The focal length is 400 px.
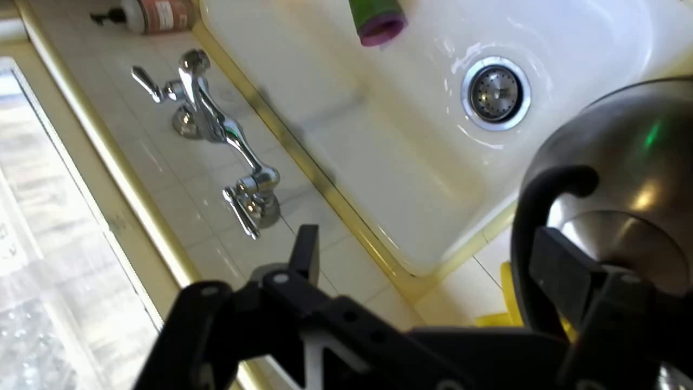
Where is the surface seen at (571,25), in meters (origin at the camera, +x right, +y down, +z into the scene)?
(0.275, -0.212, 0.491)

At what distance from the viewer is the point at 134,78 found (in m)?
0.751

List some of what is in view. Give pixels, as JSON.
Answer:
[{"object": "kettle", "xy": [644, 141]}]

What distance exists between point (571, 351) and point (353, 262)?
59.8 cm

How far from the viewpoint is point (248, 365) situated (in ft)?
1.738

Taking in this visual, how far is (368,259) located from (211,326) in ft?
1.965

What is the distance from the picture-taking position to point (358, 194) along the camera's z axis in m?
0.709

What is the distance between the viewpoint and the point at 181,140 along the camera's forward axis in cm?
70.4

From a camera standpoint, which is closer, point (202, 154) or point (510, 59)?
point (510, 59)

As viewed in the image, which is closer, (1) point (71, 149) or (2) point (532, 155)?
(2) point (532, 155)

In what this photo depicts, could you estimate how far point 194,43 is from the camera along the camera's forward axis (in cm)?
85.6

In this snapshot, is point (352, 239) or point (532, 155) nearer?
point (532, 155)

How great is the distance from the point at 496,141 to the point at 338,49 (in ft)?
1.240

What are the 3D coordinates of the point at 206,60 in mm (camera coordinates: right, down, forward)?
(-174, -166, 486)

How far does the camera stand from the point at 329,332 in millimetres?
87

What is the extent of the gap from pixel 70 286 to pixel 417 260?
1.795 feet

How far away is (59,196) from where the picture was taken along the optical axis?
685 mm

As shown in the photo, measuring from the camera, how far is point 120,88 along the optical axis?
28.60 inches
